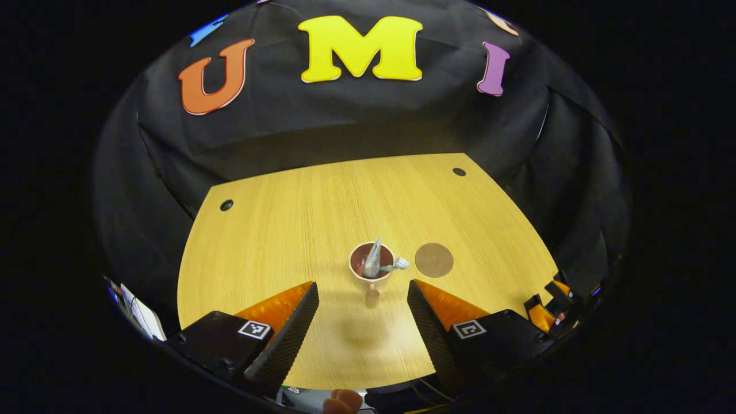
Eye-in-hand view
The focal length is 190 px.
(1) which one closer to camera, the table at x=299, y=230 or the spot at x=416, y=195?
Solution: the table at x=299, y=230
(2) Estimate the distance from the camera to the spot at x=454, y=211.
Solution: 45.6cm
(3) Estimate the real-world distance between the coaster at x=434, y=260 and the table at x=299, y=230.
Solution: 31.4cm
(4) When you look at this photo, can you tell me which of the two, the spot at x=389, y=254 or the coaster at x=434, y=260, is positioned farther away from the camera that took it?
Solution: the coaster at x=434, y=260
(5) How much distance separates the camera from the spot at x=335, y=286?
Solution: 31.9cm
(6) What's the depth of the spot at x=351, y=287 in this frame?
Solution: 31.9cm
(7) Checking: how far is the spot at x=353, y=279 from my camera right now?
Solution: 33.1cm
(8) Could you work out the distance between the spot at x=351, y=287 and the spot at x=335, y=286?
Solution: 3.1cm
